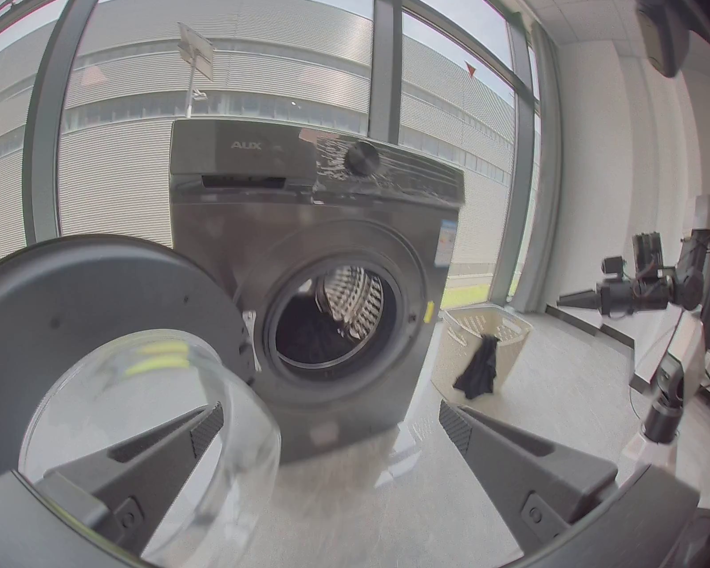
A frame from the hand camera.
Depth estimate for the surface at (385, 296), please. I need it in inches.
21.3 inches.
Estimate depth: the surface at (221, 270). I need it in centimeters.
31.9 centimeters.
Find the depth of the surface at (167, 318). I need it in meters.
0.173 meters.
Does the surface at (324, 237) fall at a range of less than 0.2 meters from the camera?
No.
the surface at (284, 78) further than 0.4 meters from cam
Yes.
